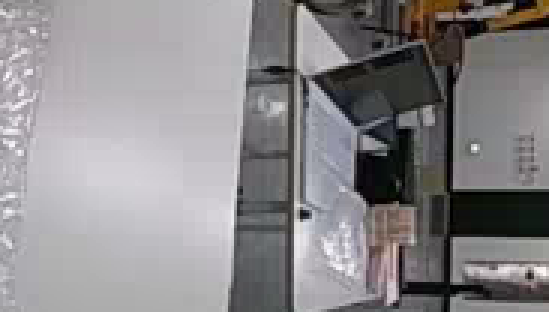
Point (373, 262) is at a depth of 69.2 inches.
From the lens, point (82, 226) is about 18.1 inches away.
The z-distance from the camera to point (238, 97) is 27.8 inches.
From the lens, point (85, 214) is about 18.2 inches away.
The photo places point (112, 49) at a depth of 19.8 inches.
Weighing point (58, 196) against point (409, 76) for camera distance, the nearer is point (58, 196).
Point (409, 76) lies at a distance from point (85, 214) of about 38.1 inches.
